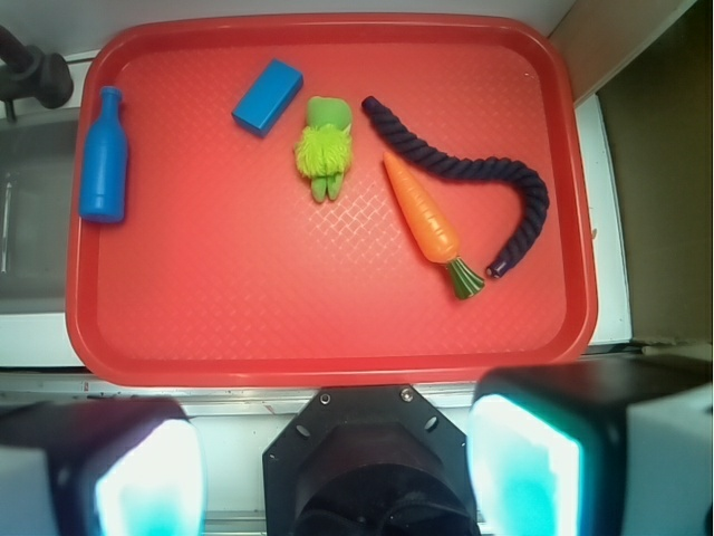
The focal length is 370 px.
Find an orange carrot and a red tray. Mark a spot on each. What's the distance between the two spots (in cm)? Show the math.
Orange carrot: at (420, 210), depth ≈ 27.8 cm
Red tray: at (324, 335), depth ≈ 29.3 cm
Difference in the image plane ≈ 12.1 cm
Depth difference = 29.3 - 27.8 = 1.5 cm
Straight-line distance = √(difference in the image plane² + depth difference²) = √(12.1² + 1.5²) = 12.2 cm
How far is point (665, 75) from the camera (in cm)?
24.4
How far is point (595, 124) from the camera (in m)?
0.319
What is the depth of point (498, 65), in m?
0.316
